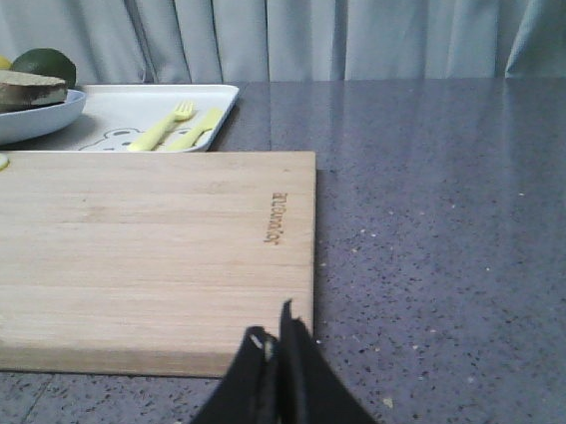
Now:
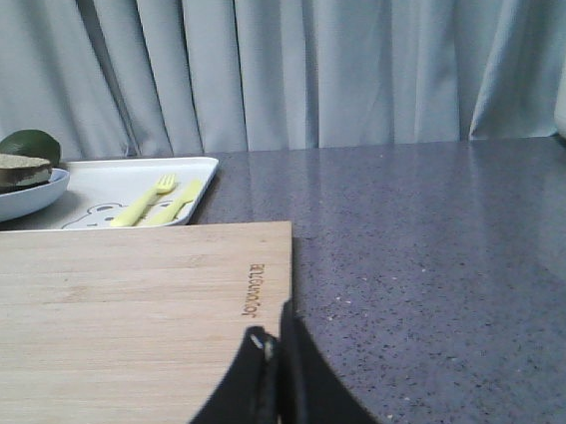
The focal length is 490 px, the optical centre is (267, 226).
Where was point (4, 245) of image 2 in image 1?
[20, 164]
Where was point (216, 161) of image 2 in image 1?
[236, 89]
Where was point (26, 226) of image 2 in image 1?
[42, 147]
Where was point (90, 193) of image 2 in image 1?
[106, 117]
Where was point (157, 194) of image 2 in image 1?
[175, 120]
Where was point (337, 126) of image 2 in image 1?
[365, 57]
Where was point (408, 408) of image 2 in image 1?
[434, 340]
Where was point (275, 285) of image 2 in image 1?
[298, 215]
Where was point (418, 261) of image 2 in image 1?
[448, 197]
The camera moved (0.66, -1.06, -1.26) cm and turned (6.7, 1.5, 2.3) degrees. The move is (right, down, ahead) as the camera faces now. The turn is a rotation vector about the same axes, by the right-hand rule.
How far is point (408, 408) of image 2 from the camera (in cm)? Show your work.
Same point in image 1: (434, 340)
Lens distortion: small
Without the rotation = (434, 340) rotated by (-6.7, -1.5, -2.3) degrees = (431, 394)
Parallax in x = 431 - 408 = 23 px
Pixels from centre = 431 - 267 = 164 px
Depth = (focal length × move right - pixels from centre × move ahead) / parallax = (490 × 0.66 - 164 × (-1.26)) / 23 = (323.4 - (-206.64)) / 23 = 530.04 / 23 = 23.0 cm
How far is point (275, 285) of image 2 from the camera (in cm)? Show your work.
Same point in image 1: (298, 215)
Lens distortion: small
Without the rotation = (298, 215) rotated by (-6.7, -1.5, -2.3) degrees = (286, 271)
Parallax in y = 271 - 285 = -14 px
Pixels from centre = 271 - 226 = 45 px
Depth = (focal length × move down - pixels from centre × move ahead) / parallax = (490 × (-1.06) - 45 × (-1.26)) / (-14) = (-519.4 - (-56.7)) / (-14) = -462.7 / (-14) = 33.0 cm
